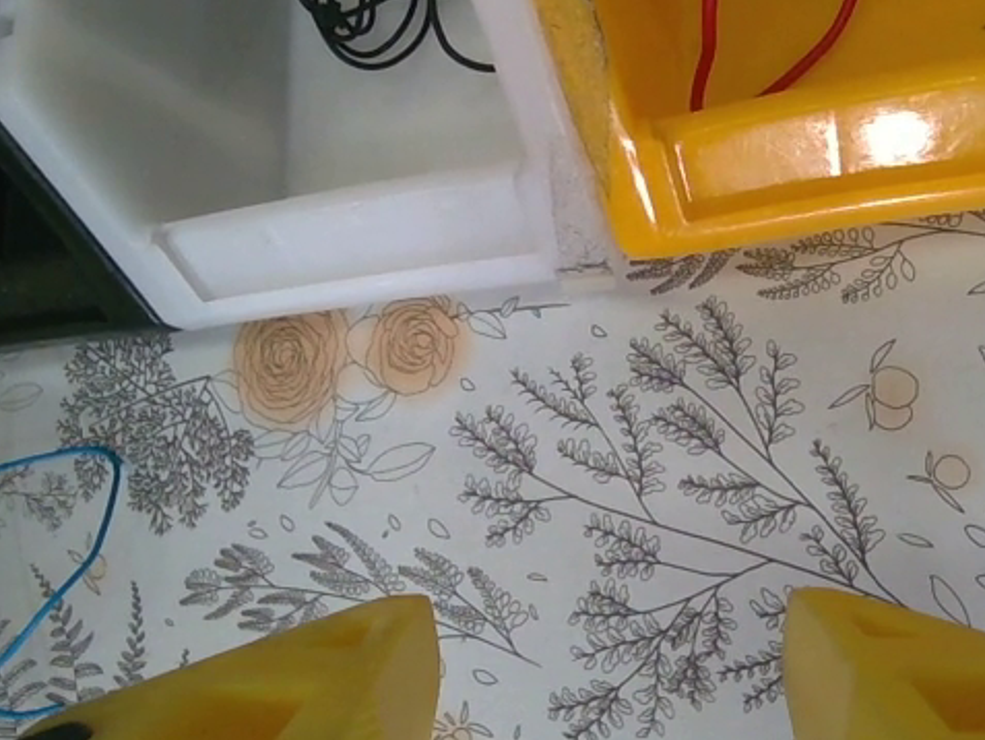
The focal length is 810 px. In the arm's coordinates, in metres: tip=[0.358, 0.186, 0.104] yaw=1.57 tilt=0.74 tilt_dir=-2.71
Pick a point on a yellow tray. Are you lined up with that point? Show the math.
Yellow tray: at (926, 139)
Going straight down, the gripper lands at: (754, 568)
Offset right in the picture: about 0.042 m
Offset up in the picture: about 0.074 m
Picture right, in the arm's axes = (cos(yaw), sin(yaw)) = (cos(1.57), sin(1.57)) = (0.001, 1.000)
Picture up, in the arm's axes = (-sin(yaw), cos(yaw)) = (-1.000, 0.001)
Move = offset right * picture right + offset up * picture up = 0.042 * (0.001, 1.000) + 0.074 * (-1.000, 0.001) = (-0.074, 0.042) m
Goal = tip + move = (0.358, 0.186) + (-0.074, 0.042) = (0.284, 0.228) m
Distance to move = sqrt((-0.074)^2 + 0.042^2) = 0.085 m
Lined up (within 0.02 m)? 0.085 >= 0.02, so no
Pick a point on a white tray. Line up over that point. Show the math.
White tray: at (182, 96)
Going straight down, the gripper lands at: (754, 568)
Offset right in the picture: about -0.129 m
Offset up in the picture: about 0.117 m
Picture right, in the arm's axes = (cos(yaw), sin(yaw)) = (cos(1.57), sin(1.57)) = (0.001, 1.000)
Picture up, in the arm's axes = (-sin(yaw), cos(yaw)) = (-1.000, 0.001)
Move = offset right * picture right + offset up * picture up = -0.129 * (0.001, 1.000) + 0.117 * (-1.000, 0.001) = (-0.117, -0.129) m
Goal = tip + move = (0.358, 0.186) + (-0.117, -0.129) = (0.241, 0.057) m
Distance to move = sqrt((-0.117)^2 + (-0.129)^2) = 0.174 m
Lined up already (within 0.02 m)? 0.174 >= 0.02, so no
